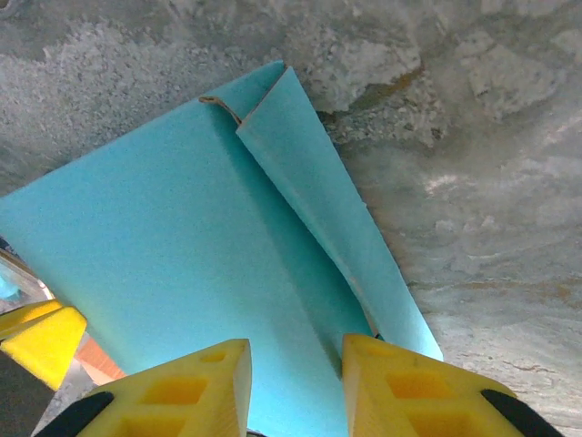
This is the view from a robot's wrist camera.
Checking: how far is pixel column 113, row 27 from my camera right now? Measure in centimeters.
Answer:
10.3 centimeters
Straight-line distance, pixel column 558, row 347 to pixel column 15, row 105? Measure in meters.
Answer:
0.236 meters
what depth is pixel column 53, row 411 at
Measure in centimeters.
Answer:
61.0 centimeters
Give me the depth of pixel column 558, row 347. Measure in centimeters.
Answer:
12.1 centimeters
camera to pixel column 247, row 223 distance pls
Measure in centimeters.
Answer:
8.4 centimeters
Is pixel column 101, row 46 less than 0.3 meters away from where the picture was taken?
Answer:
yes
